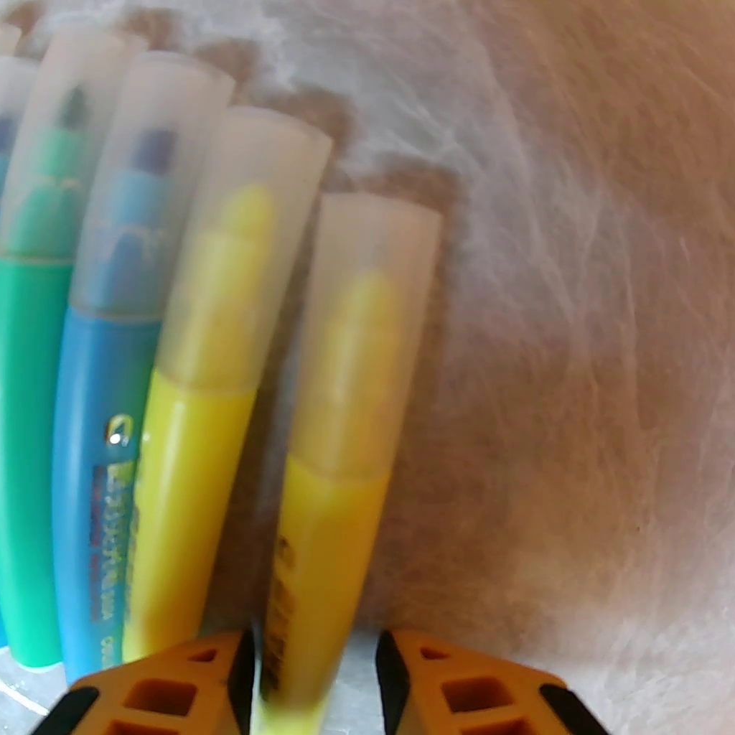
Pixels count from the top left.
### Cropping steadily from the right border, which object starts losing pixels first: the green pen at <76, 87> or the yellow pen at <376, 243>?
The yellow pen.

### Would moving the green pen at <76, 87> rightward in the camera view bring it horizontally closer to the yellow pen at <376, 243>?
Yes.

